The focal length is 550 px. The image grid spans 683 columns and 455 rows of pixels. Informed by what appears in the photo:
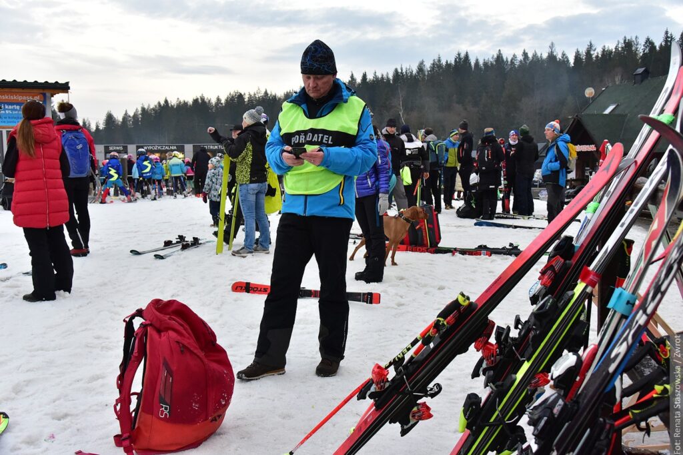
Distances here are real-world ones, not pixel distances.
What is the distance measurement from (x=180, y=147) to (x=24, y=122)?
4354 cm

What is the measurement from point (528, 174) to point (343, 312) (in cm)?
955

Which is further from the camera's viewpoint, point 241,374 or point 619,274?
point 241,374

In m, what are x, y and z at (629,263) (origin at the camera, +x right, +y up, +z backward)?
(1.24, -0.16, -2.37)

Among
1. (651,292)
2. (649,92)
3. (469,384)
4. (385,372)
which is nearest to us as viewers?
(651,292)

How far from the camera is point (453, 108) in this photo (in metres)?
75.6

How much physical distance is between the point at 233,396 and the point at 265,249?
488 centimetres

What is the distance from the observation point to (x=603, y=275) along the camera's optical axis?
2441 mm

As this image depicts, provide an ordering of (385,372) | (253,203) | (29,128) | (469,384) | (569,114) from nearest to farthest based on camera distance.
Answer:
(385,372) < (469,384) < (29,128) < (253,203) < (569,114)

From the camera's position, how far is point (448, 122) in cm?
7244

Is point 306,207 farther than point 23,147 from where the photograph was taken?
No

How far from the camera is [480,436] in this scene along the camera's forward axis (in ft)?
6.20

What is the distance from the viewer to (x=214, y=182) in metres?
9.27

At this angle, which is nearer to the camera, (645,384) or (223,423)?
(645,384)

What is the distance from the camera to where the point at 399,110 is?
7431 centimetres

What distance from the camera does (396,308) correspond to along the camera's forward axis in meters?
5.05

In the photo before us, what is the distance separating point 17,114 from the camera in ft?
53.1

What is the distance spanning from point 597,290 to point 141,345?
214cm

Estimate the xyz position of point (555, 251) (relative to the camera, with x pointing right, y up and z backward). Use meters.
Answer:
(0.92, -0.10, -2.36)

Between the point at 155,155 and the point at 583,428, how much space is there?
2266cm

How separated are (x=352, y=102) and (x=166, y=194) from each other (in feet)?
71.2

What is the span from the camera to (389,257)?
758 centimetres

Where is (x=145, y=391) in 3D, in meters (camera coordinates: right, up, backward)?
(-0.85, -0.71, -2.38)
